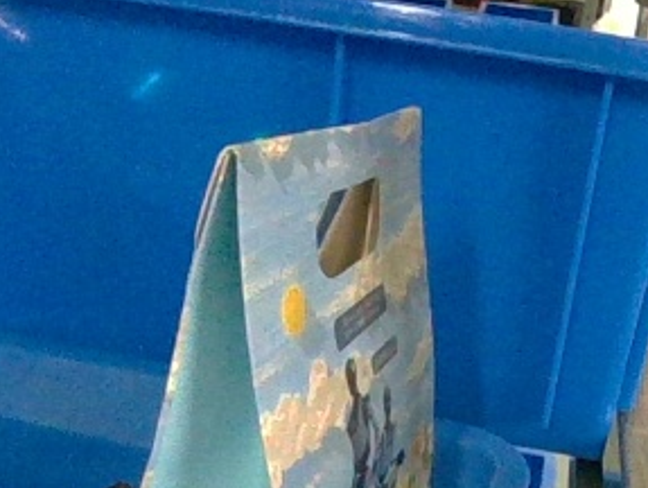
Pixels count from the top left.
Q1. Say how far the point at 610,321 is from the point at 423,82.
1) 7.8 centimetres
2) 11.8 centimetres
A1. 2

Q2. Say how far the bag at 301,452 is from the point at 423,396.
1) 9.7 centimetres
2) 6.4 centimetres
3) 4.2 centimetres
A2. 1

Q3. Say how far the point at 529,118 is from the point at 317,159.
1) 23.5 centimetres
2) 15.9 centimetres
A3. 2

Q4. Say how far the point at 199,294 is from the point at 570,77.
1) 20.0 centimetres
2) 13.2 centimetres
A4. 1

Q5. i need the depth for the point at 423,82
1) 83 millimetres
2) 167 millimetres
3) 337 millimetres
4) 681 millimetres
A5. 3

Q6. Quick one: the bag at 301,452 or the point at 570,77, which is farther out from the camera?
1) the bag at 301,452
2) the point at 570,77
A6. 2

